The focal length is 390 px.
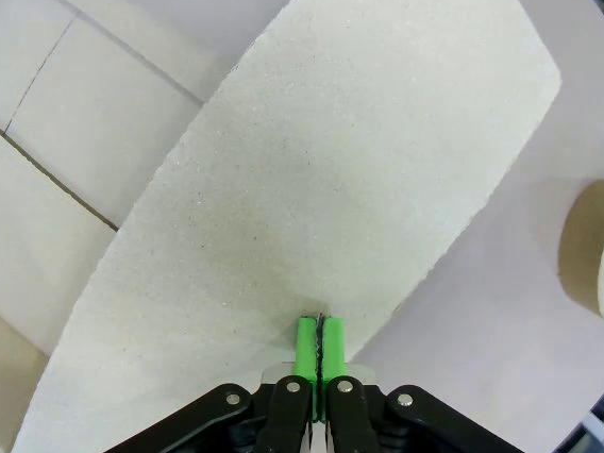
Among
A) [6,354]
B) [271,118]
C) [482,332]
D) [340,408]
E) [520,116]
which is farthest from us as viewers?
[482,332]

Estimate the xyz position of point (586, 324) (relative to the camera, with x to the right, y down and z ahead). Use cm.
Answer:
(26.9, 9.2, 28.5)

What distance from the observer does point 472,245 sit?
0.821 ft

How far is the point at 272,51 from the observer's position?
11.3 cm

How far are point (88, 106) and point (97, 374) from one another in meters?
0.157

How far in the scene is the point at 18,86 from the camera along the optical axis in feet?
0.627

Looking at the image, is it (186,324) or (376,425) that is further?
(186,324)

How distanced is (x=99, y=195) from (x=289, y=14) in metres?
0.166

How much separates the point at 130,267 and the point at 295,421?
2.98 inches

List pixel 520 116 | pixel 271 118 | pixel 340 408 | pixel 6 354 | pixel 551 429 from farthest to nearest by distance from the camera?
1. pixel 551 429
2. pixel 6 354
3. pixel 520 116
4. pixel 271 118
5. pixel 340 408

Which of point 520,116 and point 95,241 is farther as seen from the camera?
point 95,241

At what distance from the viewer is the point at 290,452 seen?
2.96 inches

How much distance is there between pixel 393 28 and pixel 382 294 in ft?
0.342

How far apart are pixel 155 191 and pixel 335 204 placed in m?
0.060

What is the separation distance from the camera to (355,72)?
12.0 centimetres

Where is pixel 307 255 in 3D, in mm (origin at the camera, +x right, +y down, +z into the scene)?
(2, 10, 135)

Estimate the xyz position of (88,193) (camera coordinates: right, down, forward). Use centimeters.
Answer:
(-13.2, -2.1, 21.4)

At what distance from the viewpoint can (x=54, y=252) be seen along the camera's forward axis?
0.217 meters

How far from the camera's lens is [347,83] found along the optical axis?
120 mm

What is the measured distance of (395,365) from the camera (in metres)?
0.265

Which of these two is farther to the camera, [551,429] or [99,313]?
[551,429]

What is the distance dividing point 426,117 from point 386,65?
0.024 metres

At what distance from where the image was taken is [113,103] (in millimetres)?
204
